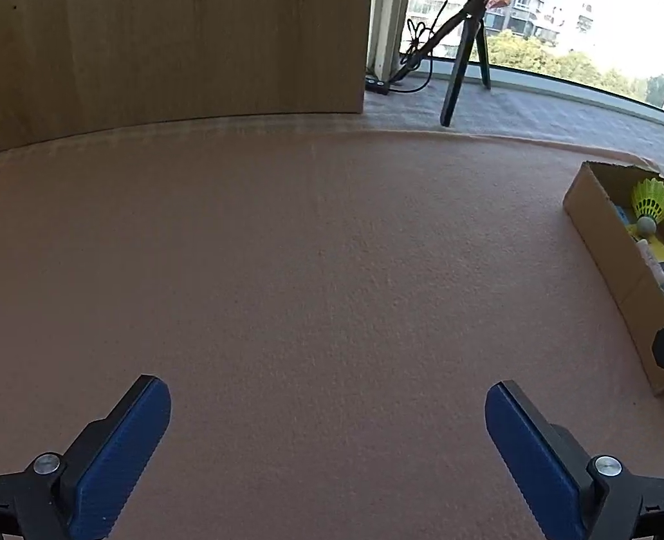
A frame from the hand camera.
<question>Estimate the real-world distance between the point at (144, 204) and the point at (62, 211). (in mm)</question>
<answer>102</answer>
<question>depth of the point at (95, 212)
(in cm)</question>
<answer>35.6</answer>
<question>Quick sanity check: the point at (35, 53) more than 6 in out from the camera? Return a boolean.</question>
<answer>True</answer>
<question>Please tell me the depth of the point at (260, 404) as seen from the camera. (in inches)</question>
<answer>10.1</answer>
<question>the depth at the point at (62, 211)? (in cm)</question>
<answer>35.3</answer>
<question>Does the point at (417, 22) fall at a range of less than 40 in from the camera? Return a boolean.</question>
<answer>True</answer>
